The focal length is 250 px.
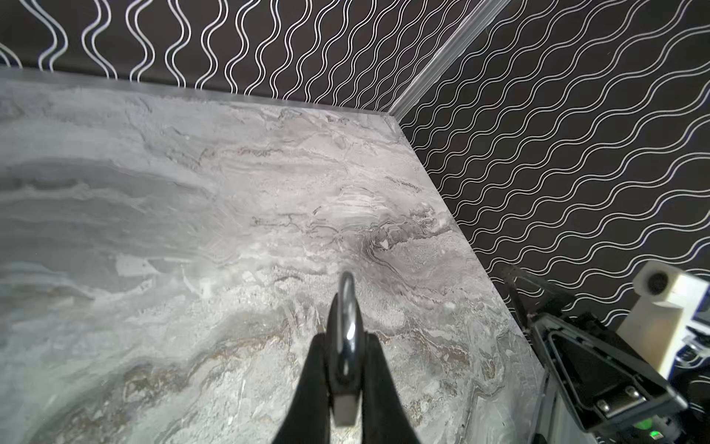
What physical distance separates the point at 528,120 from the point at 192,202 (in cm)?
67.5

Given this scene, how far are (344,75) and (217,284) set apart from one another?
1.573 feet

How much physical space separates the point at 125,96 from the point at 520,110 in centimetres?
73.0

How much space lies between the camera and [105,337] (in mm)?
214

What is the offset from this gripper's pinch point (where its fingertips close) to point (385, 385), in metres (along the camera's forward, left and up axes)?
(-0.026, -0.011, 0.005)

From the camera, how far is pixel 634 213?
464 millimetres

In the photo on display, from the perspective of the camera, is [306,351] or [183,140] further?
[183,140]

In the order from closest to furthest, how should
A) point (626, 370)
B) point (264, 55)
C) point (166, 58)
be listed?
1. point (626, 370)
2. point (166, 58)
3. point (264, 55)

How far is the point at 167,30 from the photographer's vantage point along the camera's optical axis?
332 millimetres

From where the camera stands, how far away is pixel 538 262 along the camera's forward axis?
1.929ft

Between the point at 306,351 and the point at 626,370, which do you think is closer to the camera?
the point at 626,370

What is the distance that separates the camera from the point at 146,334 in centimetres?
22.9

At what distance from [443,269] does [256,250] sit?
39.2cm

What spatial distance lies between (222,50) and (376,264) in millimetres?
407

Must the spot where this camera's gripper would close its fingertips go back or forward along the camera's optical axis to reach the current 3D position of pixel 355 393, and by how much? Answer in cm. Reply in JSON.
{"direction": "back", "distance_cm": 2.1}

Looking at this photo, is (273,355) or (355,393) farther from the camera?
(273,355)

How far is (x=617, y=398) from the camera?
18.2 centimetres

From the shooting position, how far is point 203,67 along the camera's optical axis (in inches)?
15.45

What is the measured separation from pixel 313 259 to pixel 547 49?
24.63 inches

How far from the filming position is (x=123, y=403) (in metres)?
0.203

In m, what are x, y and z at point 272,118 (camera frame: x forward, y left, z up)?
(0.451, 0.138, 0.152)

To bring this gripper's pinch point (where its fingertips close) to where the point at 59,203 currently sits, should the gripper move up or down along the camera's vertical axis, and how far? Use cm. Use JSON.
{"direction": "up", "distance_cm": 5.4}

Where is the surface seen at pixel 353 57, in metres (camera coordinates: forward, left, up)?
(0.532, -0.010, 0.300)

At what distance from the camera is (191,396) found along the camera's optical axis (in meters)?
0.227

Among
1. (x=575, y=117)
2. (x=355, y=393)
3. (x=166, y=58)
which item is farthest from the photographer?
(x=575, y=117)

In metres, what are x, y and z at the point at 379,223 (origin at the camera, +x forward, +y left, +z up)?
(0.487, -0.060, -0.028)

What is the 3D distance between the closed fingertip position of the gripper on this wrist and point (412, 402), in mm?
341
